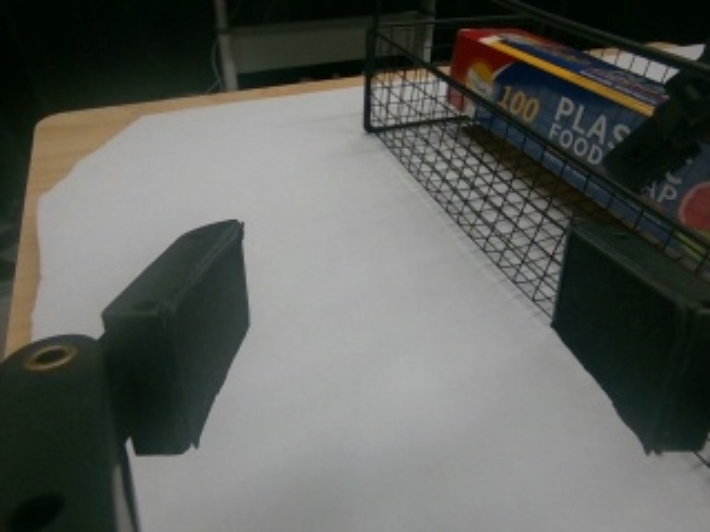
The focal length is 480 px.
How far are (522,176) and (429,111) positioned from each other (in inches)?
4.51

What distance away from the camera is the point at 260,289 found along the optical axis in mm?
239

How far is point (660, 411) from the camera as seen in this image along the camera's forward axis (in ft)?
0.26

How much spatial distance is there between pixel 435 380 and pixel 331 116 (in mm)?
273

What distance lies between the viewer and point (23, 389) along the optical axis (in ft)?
0.21

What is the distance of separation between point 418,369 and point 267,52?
5.612 ft

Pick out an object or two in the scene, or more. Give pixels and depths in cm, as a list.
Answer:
- box [613, 123]: 24.9 cm
- basket wall [522, 189]: 31.9 cm

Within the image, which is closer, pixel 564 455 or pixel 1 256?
pixel 564 455

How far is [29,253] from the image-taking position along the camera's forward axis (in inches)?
10.72

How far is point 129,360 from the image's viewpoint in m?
0.07

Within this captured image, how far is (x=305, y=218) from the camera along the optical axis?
0.29m

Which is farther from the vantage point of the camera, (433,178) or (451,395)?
(433,178)

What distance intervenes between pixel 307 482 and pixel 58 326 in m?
0.14

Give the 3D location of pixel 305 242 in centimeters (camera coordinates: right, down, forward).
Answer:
(-2.7, -1.3, 26.9)

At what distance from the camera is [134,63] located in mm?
1684

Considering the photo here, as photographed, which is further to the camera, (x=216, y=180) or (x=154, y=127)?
(x=154, y=127)

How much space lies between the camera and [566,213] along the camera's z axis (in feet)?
0.97

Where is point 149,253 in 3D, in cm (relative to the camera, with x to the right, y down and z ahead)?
(-10.8, -0.6, 25.9)
